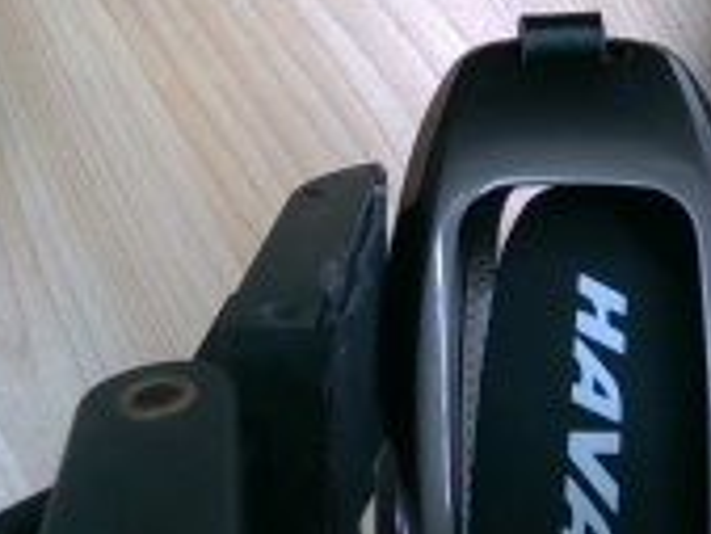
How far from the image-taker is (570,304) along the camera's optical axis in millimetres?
87

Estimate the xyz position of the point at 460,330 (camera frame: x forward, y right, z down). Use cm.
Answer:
(8.9, 1.0, 0.6)

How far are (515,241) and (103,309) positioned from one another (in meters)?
0.160

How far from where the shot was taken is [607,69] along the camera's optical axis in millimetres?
101

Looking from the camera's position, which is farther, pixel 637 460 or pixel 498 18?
pixel 498 18

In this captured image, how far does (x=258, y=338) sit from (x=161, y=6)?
0.187 m

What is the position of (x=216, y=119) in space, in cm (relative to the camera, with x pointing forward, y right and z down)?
(23.4, -3.4, -3.7)

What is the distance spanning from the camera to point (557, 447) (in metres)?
0.085

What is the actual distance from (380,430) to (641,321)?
2.7 centimetres

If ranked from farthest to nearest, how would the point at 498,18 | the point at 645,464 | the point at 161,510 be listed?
the point at 498,18
the point at 645,464
the point at 161,510

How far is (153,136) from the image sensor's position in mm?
236

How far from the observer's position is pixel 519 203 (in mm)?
91

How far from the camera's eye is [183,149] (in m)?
0.234

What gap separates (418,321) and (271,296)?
18 millimetres

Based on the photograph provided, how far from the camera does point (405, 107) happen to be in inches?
8.96

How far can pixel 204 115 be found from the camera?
9.24 inches

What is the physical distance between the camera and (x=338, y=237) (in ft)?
0.280

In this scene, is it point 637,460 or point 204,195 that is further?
point 204,195

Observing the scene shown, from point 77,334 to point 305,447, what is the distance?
0.167m

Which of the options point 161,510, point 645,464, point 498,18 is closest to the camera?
point 161,510

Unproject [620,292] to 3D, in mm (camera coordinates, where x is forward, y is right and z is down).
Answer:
(86, 26, 2)

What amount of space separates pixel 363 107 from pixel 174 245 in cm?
5.7

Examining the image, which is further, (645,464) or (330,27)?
(330,27)
